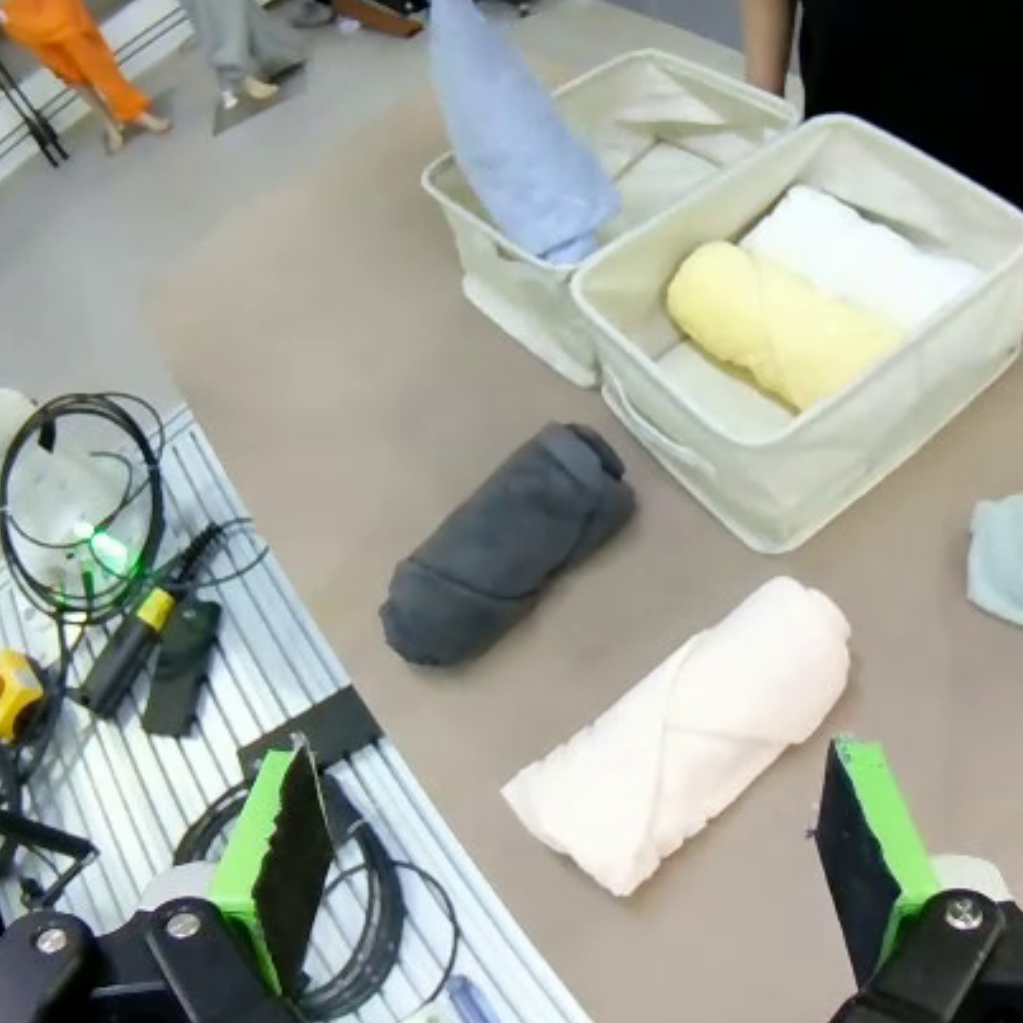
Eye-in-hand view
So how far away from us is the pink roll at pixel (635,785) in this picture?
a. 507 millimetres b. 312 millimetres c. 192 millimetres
a.
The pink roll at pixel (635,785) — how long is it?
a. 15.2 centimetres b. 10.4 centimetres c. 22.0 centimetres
c.
